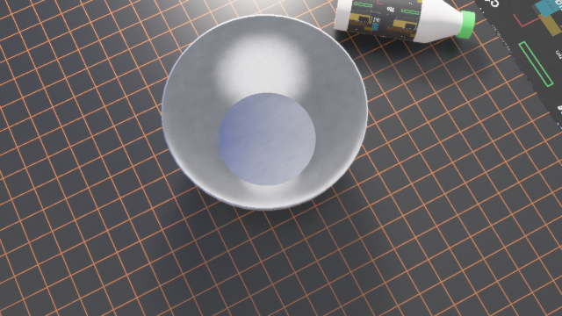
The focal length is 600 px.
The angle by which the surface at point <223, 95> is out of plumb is 35 degrees.
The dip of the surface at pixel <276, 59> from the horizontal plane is 61 degrees.
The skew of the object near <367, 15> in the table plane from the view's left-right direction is 10 degrees.
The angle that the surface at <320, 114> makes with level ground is 54 degrees.
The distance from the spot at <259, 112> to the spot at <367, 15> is 6.4 inches.
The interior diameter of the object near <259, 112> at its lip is 7.7 inches.
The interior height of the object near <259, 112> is 3.9 inches.
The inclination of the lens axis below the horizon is 75 degrees.
